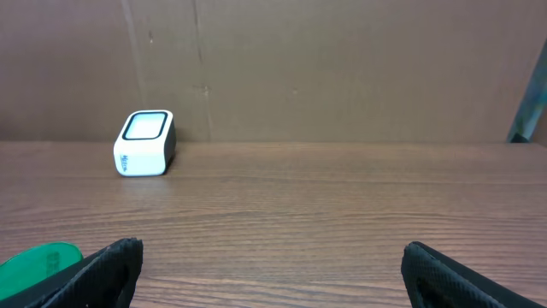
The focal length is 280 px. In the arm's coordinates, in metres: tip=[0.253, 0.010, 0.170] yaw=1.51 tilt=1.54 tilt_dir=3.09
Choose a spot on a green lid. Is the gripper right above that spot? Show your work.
Green lid: pixel (46, 259)
Spot straight below the gripper: below the image
Error right in the image ≈ -0.187 m
Error up in the image ≈ 0.091 m
Image right, in the arm's axes = (cos(yaw), sin(yaw)) = (cos(1.51), sin(1.51)) = (0.061, 0.998)
Image up, in the arm's axes = (-sin(yaw), cos(yaw)) = (-0.998, 0.061)
Move = error right * image right + error up * image up = -0.187 * (0.061, 0.998) + 0.091 * (-0.998, 0.061) = (-0.102, -0.181) m
Goal = tip + move = (0.253, 0.010) + (-0.102, -0.181) = (0.151, -0.171) m
Length of the move = sqrt((-0.102)^2 + (-0.181)^2) = 0.208 m
Lined up (within 0.02 m)? 0.208 >= 0.02, so no
